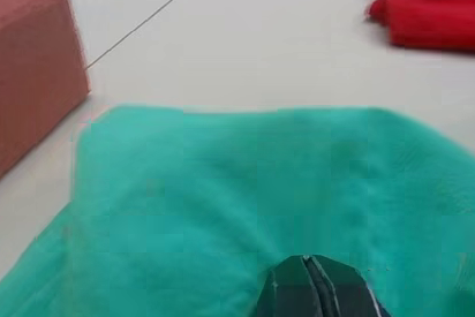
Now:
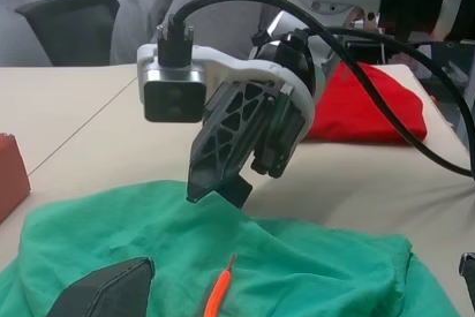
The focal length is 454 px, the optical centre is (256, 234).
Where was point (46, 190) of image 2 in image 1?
[115, 94]
